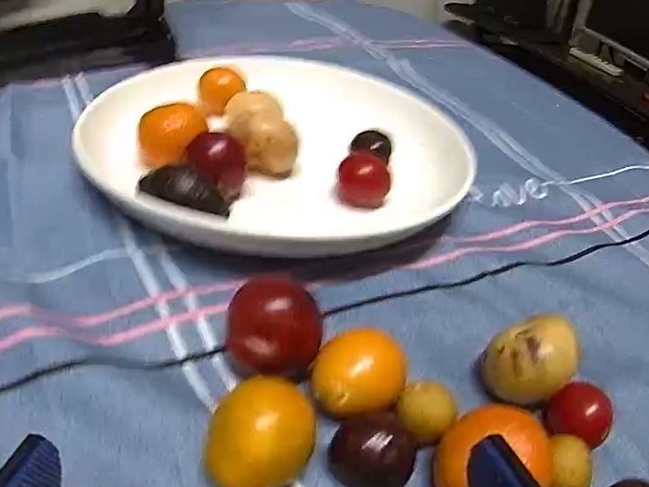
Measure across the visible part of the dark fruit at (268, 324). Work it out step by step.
Actual size ≈ 3.7 cm
Edge pixels: (227, 324), (322, 324)
Size in the image = 322 − 227 = 95 px
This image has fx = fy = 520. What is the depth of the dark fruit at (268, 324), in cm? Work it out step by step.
Distance = focal length × actual size ÷ size in the image = 520 × 3.7 ÷ 95 = 20.3 cm
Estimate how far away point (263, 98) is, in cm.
34.5
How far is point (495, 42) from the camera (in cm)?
116.9
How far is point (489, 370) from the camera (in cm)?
20.6
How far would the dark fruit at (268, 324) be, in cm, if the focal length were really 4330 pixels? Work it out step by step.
Distance = focal length × actual size ÷ size in the image = 4330 × 3.7 ÷ 95 = 168.6 cm
